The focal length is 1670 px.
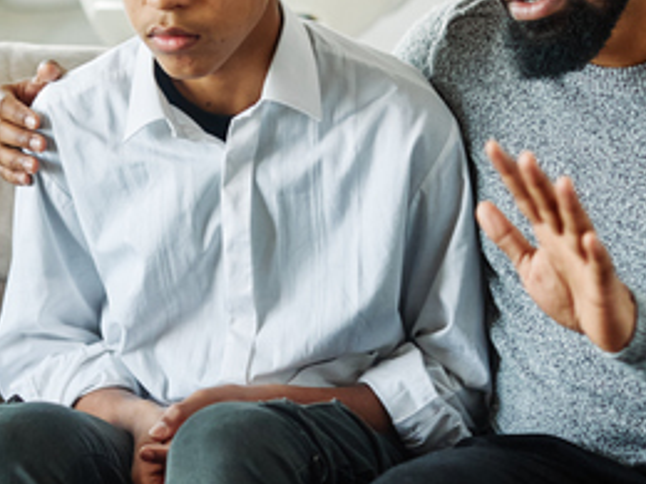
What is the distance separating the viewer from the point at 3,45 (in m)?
2.05

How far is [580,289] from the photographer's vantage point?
1.32m

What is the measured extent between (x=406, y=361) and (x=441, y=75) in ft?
1.01

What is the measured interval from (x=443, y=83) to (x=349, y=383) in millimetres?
329

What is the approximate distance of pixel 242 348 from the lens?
1.71 m

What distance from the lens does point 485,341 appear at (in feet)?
5.67

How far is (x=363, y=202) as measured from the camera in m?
1.69

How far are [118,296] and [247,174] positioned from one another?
0.19 m

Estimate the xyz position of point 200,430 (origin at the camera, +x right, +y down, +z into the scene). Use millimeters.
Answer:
(-112, 172, 1511)

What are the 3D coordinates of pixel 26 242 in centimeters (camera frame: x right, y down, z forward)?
(-32, 0, 178)

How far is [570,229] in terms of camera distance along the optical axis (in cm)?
131

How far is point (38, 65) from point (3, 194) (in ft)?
0.52

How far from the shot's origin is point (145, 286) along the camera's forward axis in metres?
1.73

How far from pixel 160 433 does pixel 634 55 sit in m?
0.58

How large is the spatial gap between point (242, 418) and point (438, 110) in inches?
15.7

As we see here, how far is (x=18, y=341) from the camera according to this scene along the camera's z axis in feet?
5.82

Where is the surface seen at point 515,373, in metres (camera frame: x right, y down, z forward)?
(0.19, 0.13, 1.70)

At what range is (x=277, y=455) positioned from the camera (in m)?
1.49
